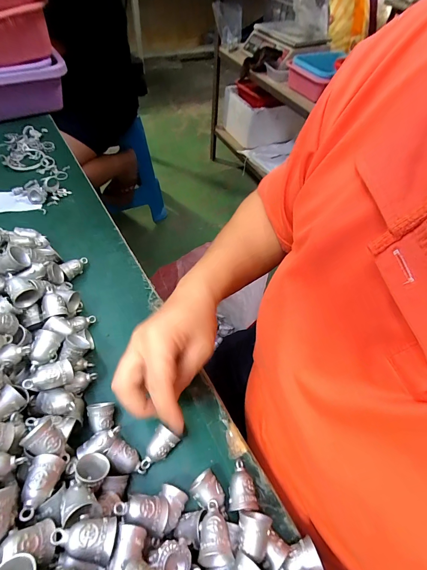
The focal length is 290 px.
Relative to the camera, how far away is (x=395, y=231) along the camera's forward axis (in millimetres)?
146

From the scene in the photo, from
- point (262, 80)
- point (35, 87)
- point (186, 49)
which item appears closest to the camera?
point (35, 87)

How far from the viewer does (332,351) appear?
0.194 m

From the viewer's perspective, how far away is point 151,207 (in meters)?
1.390

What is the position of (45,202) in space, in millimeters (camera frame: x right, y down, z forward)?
(-270, -133, 466)

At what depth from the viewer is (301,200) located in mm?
227

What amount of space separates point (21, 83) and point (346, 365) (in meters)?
0.719

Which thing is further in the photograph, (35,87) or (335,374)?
(35,87)

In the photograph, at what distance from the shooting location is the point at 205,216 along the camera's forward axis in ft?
4.569

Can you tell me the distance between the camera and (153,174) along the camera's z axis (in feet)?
4.188

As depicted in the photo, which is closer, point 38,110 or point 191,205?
point 38,110

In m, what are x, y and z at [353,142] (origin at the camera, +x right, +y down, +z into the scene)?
(0.089, -0.091, 0.186)

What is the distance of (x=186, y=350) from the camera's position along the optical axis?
0.248 m

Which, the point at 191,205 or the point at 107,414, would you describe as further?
the point at 191,205

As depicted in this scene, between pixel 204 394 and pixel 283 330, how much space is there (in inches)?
4.94

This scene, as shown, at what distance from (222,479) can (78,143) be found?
104.0cm

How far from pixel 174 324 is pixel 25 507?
0.157 m

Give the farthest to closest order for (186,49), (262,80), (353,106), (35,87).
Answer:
(186,49)
(262,80)
(35,87)
(353,106)

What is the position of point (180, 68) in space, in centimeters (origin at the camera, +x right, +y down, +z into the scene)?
(-20.4, -133.1, 178.5)

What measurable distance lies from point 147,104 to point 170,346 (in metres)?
1.784

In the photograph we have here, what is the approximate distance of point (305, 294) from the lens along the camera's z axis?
20.9cm

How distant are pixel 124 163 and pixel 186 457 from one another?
111.1 cm

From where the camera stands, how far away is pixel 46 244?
0.390 metres
